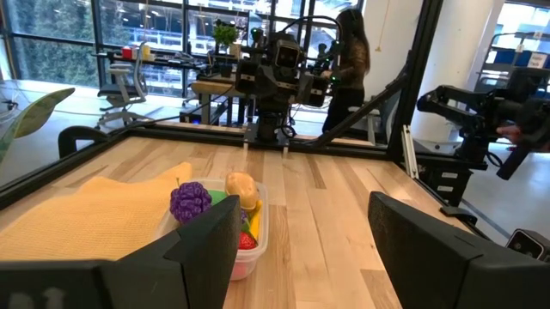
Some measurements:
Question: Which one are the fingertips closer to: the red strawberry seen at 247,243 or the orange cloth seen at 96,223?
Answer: red strawberry

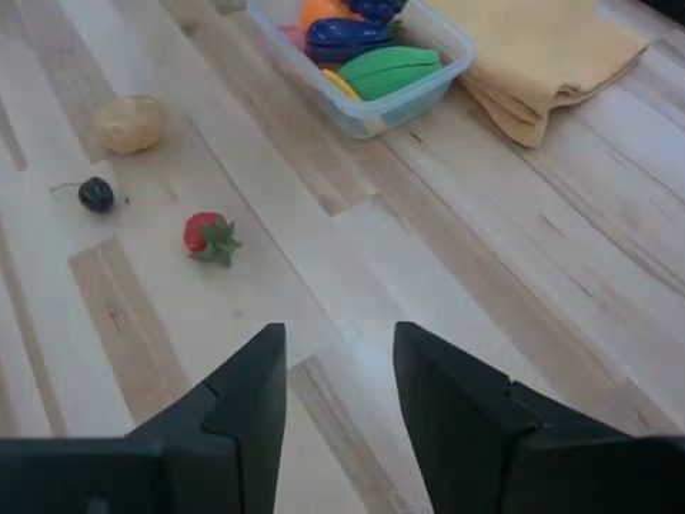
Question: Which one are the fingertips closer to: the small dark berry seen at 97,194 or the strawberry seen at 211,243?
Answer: strawberry

